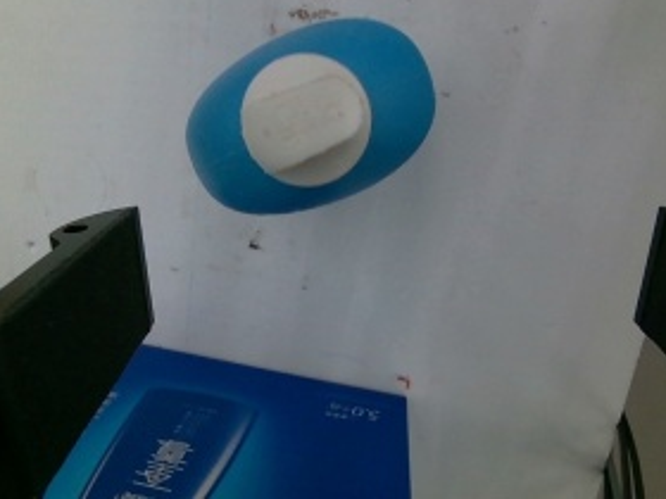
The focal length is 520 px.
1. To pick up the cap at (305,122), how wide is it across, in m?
0.032m.
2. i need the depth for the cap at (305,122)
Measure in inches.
4.7in.
